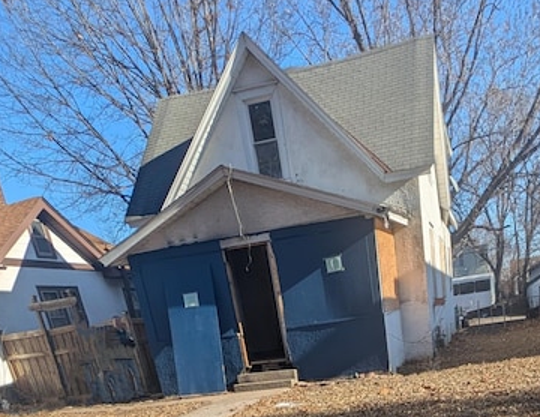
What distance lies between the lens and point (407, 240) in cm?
954

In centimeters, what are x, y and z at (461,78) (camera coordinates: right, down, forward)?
(645, -437, 1620)

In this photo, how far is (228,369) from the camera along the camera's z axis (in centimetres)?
883

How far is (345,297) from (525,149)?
10408 millimetres

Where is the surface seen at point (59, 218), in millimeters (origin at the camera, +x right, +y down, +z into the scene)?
(-6325, 266, 15697)

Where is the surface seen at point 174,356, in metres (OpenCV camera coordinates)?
(-1.63, 2.55, 8.97)

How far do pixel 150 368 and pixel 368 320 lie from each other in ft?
14.6

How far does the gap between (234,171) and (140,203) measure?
4.24 m

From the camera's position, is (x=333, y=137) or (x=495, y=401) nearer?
(x=495, y=401)

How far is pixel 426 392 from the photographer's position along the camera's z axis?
221 inches

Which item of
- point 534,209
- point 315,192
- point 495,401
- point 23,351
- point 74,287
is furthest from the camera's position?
point 534,209

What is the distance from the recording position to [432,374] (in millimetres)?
7328

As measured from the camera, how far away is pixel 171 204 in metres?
8.88

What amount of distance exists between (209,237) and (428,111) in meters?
5.12

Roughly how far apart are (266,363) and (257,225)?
2.43 metres

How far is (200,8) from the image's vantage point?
57.6ft

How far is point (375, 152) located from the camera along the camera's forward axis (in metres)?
10.0

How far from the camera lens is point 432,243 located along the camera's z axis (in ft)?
37.2

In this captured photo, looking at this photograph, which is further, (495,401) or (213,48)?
(213,48)

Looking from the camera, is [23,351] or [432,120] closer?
[432,120]

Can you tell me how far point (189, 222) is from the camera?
9040 mm

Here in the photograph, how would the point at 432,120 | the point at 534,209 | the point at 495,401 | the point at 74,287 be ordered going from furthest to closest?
the point at 534,209 > the point at 74,287 > the point at 432,120 > the point at 495,401

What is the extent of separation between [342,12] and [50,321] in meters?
13.8
